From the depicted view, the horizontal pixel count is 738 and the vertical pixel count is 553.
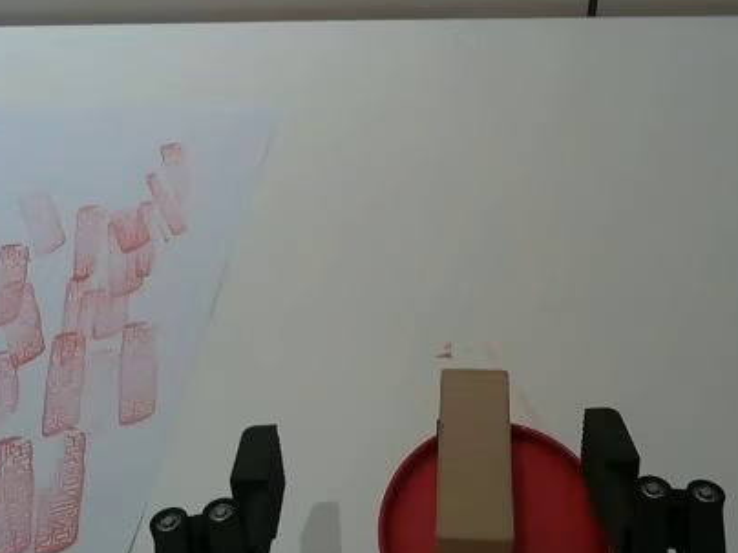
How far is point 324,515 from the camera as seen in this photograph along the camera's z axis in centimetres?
21.8

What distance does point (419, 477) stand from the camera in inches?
8.44

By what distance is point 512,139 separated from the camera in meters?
0.31

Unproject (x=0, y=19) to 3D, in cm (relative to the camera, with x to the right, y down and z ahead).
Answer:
(-20.9, -14.7, 41.6)

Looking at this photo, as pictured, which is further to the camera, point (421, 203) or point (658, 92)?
point (658, 92)

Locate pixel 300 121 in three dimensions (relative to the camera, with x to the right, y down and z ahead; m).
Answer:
(-0.031, -0.071, 0.330)

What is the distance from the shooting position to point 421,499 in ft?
0.69

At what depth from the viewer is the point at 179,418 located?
0.801 ft

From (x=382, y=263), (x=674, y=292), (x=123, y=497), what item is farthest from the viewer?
(x=382, y=263)

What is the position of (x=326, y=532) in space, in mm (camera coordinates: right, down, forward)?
(-12, 75, 215)

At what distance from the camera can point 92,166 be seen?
1.068 feet

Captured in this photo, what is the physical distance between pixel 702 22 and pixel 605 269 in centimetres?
16.6

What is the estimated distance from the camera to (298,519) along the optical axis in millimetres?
218

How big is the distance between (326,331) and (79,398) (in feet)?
0.28

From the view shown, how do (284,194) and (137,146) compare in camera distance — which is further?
(137,146)

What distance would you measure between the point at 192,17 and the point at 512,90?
7.37 inches

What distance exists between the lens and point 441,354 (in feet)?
0.81

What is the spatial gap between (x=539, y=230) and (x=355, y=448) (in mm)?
111

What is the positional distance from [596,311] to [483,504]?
101mm

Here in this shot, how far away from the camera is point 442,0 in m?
0.37

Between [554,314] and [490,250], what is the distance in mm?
37

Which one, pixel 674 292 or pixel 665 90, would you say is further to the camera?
pixel 665 90

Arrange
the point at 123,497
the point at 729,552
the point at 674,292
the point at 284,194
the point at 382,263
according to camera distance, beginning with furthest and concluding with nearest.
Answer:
the point at 284,194 → the point at 382,263 → the point at 674,292 → the point at 123,497 → the point at 729,552
